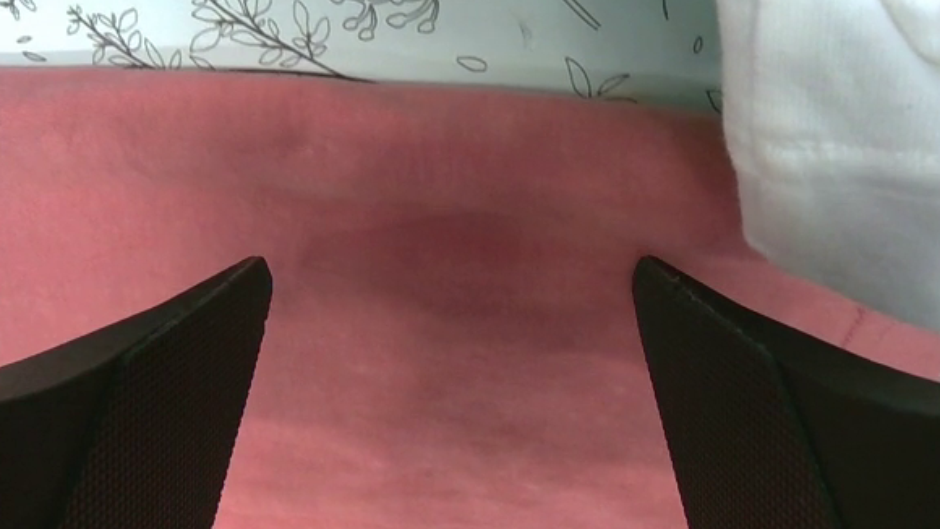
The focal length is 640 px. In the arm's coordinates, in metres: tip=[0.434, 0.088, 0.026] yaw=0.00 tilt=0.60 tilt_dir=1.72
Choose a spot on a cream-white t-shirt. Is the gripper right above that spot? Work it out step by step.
Cream-white t-shirt: at (845, 36)
Spot straight below the gripper: (454, 257)
Offset right in the image ≈ 0.053 m
Offset up in the image ≈ 0.056 m
Image right, in the arm's axes = (cos(yaw), sin(yaw)) = (cos(0.00), sin(0.00)) = (1.000, 0.000)
Image up, in the arm's axes = (-sin(yaw), cos(yaw)) = (0.000, 1.000)
Move = offset right × image right + offset up × image up = 0.053 × (1.000, 0.000) + 0.056 × (0.000, 1.000) = (0.053, 0.056) m
New position = tip + move = (0.434, 0.088) + (0.053, 0.056) = (0.487, 0.144) m
Distance to move = √(0.053² + 0.056²) = 0.077 m
Lined up (within 0.02 m)? 0.077 ≥ 0.02, so no
